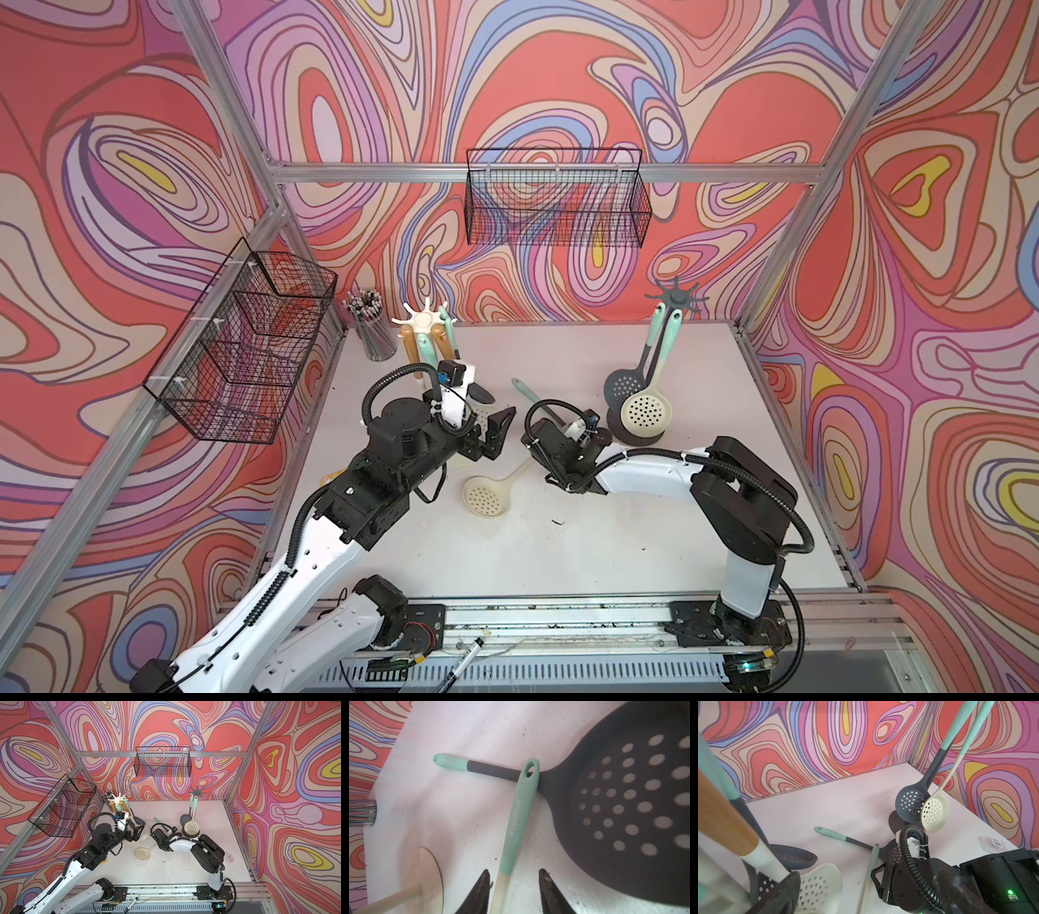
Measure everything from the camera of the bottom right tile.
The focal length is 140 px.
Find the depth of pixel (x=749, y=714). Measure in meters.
0.394 m
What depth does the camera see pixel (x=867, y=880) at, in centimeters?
39.8 cm
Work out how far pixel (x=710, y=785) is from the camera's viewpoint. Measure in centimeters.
7.9 cm
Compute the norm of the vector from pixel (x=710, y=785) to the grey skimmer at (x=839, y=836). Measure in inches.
15.6 in
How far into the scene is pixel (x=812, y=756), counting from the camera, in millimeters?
573 mm
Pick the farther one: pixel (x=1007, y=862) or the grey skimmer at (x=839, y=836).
The grey skimmer at (x=839, y=836)
